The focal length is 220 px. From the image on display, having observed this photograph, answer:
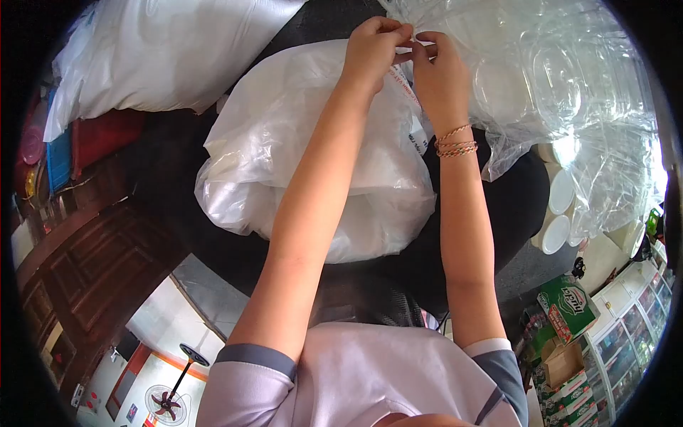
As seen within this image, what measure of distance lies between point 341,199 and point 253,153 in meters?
0.117

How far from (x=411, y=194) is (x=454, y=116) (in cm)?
11.8

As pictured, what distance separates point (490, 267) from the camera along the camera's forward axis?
23.9 centimetres

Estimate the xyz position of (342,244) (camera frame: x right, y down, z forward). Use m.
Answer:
(-0.006, 0.044, 0.389)

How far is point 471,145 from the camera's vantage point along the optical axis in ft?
0.669

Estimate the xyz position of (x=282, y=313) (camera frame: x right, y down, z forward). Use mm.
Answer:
(-62, 90, 193)

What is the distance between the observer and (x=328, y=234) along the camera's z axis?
26.7cm

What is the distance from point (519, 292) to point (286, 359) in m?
1.275

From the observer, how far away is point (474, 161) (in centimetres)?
21.4

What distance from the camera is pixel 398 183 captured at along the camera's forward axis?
265mm

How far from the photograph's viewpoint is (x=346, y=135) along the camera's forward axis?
0.713 ft

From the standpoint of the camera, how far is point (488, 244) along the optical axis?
0.769 ft

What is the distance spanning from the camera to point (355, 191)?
28.0 centimetres

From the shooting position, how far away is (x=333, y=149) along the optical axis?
0.707ft

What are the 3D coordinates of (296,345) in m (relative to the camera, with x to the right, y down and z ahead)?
(-0.050, 0.126, 0.190)

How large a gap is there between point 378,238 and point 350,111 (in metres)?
0.245
